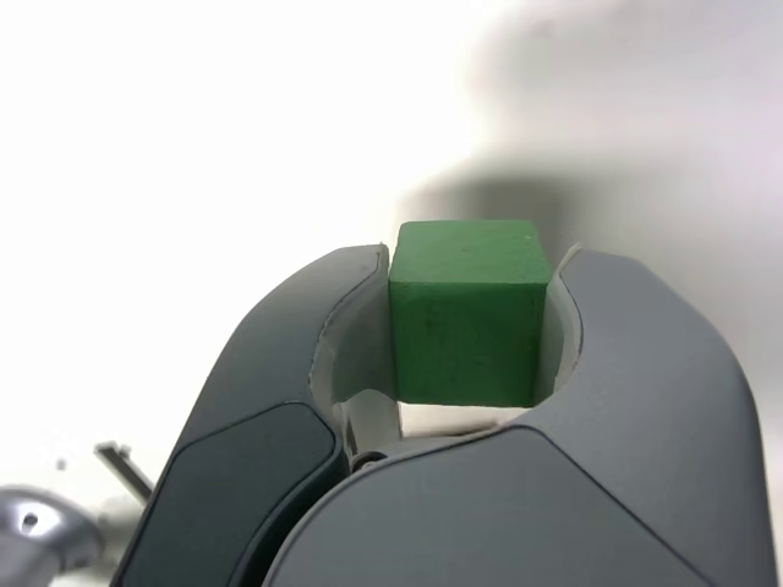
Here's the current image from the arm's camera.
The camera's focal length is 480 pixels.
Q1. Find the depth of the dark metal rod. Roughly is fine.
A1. around 35 cm

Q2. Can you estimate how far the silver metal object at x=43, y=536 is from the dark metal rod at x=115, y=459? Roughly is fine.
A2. around 10 cm

